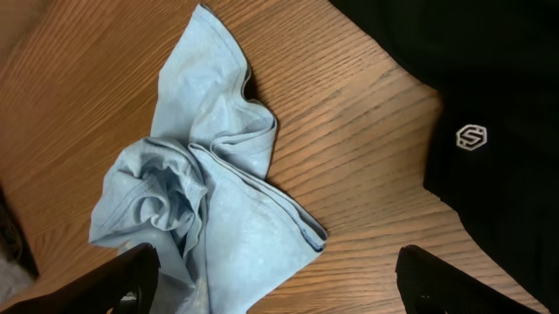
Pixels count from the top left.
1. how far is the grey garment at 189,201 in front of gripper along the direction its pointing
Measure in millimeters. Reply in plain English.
The fingertips would draw even with the grey garment at 189,201 after a forward move of 170 millimeters.
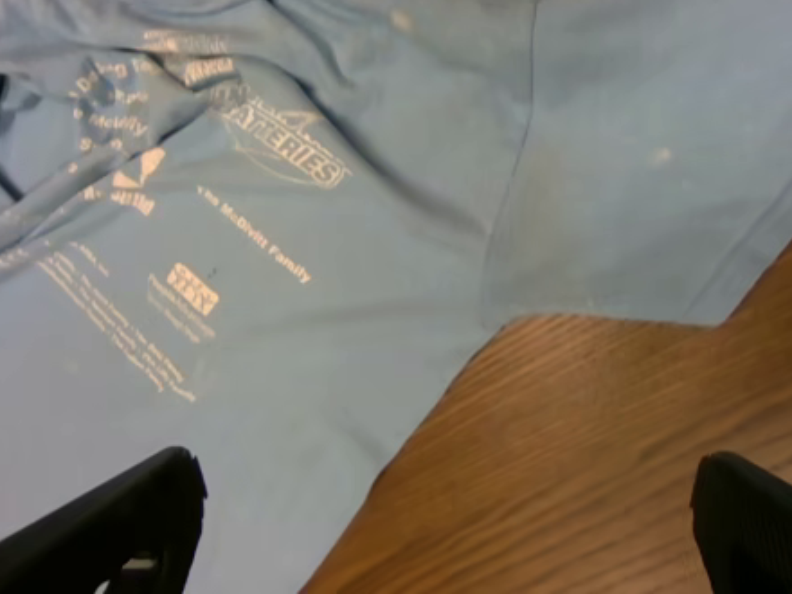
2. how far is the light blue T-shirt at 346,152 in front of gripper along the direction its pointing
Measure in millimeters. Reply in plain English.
The fingertips would draw even with the light blue T-shirt at 346,152 after a forward move of 258 millimeters.
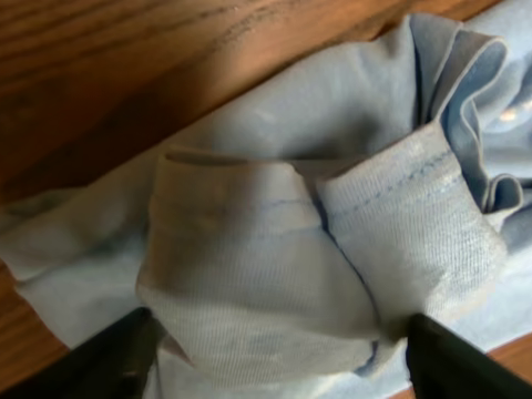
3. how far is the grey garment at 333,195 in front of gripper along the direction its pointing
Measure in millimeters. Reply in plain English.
The fingertips would draw even with the grey garment at 333,195 after a forward move of 15 millimeters.
